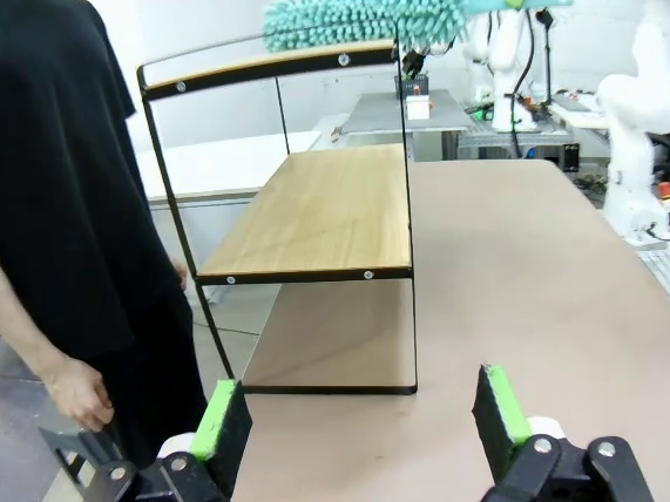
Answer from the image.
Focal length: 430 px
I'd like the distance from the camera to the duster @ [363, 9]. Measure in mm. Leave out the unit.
489

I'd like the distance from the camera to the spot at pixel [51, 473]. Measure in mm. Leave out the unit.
1215

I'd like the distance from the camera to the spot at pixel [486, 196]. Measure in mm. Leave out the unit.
860

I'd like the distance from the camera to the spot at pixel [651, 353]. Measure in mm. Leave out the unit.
411

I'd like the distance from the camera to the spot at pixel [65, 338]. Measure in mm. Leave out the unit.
516

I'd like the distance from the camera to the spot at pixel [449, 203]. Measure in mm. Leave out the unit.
851

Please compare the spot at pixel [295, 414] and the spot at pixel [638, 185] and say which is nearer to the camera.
spot at pixel [295, 414]

